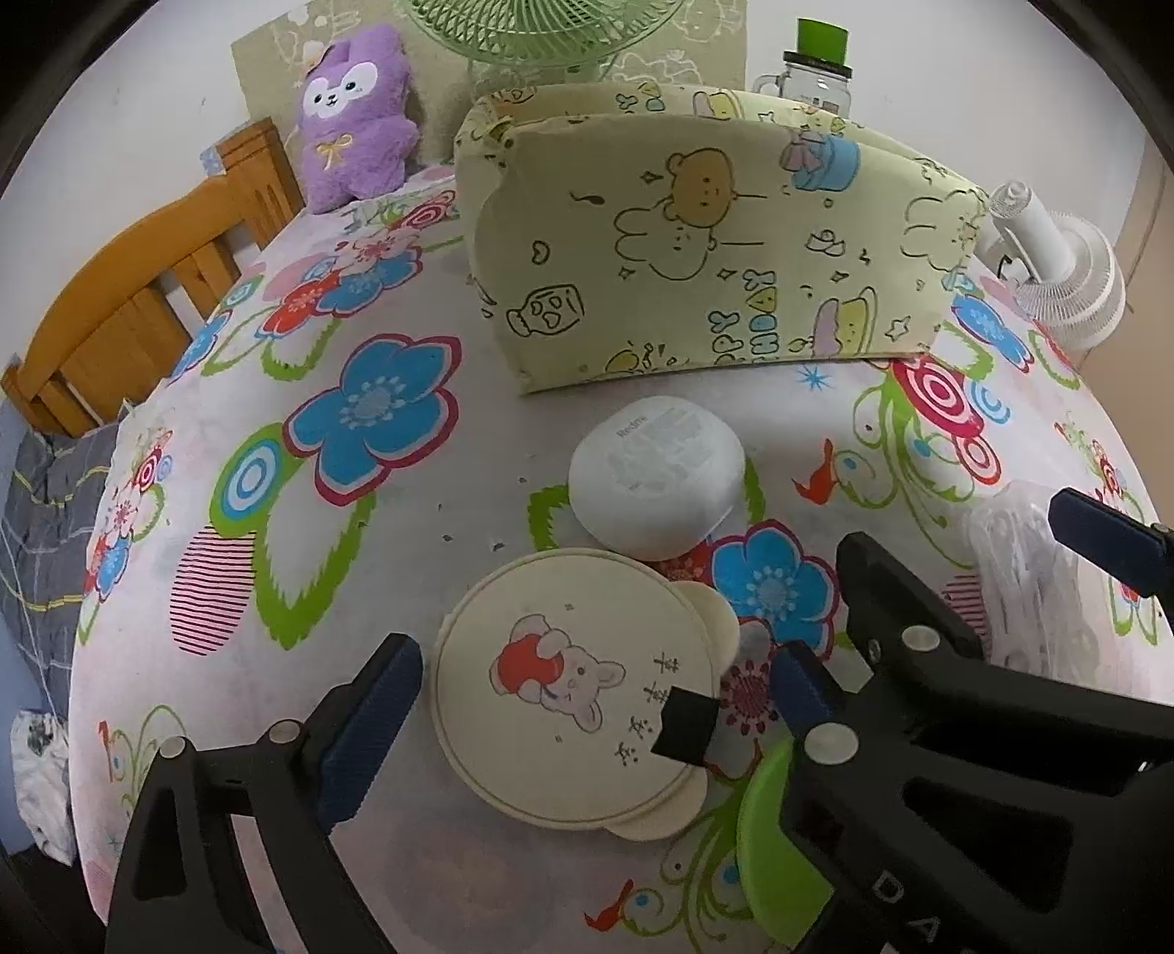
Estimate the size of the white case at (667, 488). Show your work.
Actual size ≈ 4.5 cm
Opposite edges: (602, 422), (711, 532)
Size in pixels = sqrt((711 - 602)^2 + (532 - 422)^2) = 155 px
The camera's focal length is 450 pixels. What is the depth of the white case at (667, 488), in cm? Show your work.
Depth = focal length * actual size / size in pixels = 450 * 4.5 / 155 = 13.1 cm
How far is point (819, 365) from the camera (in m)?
0.168
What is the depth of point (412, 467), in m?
0.151
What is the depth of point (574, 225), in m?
0.101
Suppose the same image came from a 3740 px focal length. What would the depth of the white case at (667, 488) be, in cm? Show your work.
Depth = focal length * actual size / size in pixels = 3740 * 4.5 / 155 = 108.6 cm
